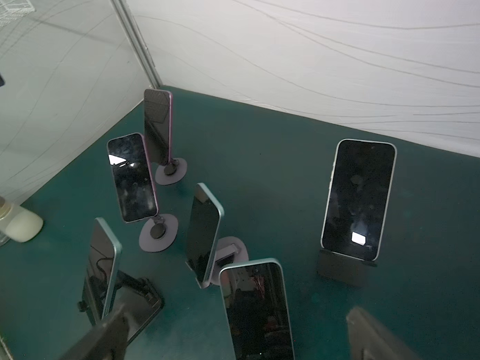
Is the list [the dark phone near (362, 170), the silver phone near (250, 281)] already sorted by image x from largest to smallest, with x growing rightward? yes
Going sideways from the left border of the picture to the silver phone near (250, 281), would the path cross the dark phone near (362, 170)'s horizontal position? no
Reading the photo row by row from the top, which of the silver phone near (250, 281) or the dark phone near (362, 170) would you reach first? the dark phone
